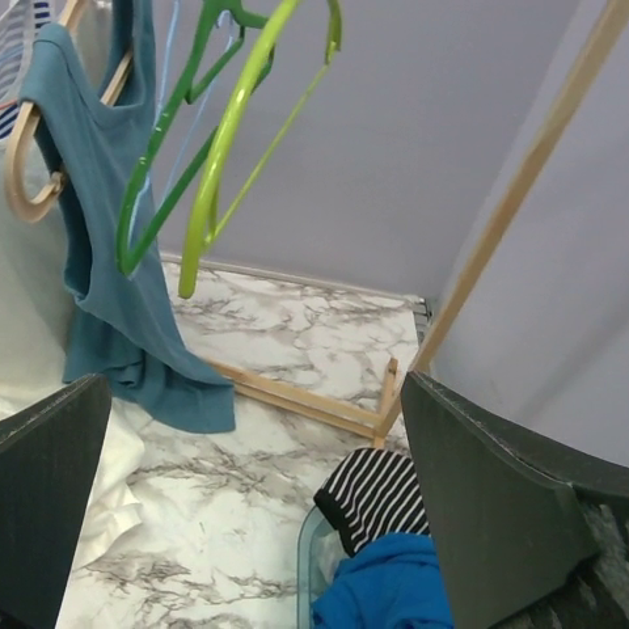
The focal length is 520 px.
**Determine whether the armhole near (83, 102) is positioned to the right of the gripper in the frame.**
No

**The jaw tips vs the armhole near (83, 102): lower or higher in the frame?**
Lower

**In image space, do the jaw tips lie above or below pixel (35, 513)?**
Above

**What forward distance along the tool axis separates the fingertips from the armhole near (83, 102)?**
Approx. 320mm

